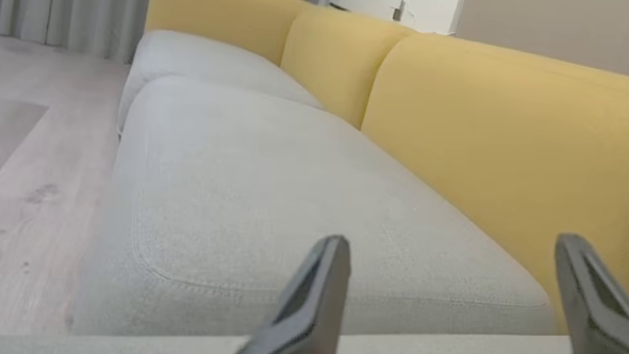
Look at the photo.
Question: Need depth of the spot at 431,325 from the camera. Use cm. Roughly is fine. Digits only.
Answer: 58

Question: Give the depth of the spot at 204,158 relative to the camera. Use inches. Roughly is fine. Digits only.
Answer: 32

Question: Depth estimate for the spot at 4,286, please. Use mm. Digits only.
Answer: 1032

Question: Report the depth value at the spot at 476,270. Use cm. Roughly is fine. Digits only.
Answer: 66

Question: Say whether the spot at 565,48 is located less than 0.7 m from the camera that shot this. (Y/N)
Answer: N

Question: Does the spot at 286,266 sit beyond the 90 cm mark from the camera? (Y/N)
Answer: N

